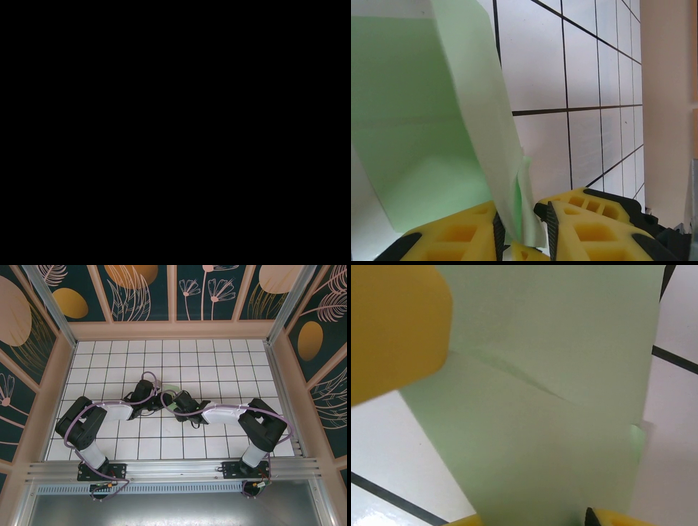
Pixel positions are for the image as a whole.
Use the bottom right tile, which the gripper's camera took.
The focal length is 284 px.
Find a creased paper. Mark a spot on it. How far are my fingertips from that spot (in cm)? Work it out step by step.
Where the fingertips would meet: pixel (543, 525), depth ≈ 9.3 cm
Creased paper: pixel (544, 433), depth ≈ 10.7 cm
Forward = object depth − fingertip depth = 10.7 − 9.3 = 1.4 cm
Right of the fingertips ≈ 0.1 cm
Down from the fingertips ≈ -3.0 cm
Straight-line distance = √(forward² + right² + down²) = √(1.4² + 0.1² + (-3.0)²) = 3.3 cm
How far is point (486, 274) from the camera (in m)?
0.121
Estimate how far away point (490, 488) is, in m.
0.100
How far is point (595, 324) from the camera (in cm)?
11.7
